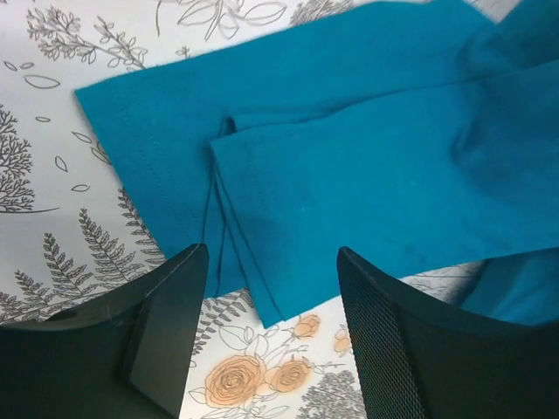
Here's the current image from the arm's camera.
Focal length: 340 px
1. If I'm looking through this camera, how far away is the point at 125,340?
7.1 centimetres
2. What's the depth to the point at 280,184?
17.8 centimetres
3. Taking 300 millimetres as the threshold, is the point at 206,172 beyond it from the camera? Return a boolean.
false
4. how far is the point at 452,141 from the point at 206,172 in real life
15.7 centimetres
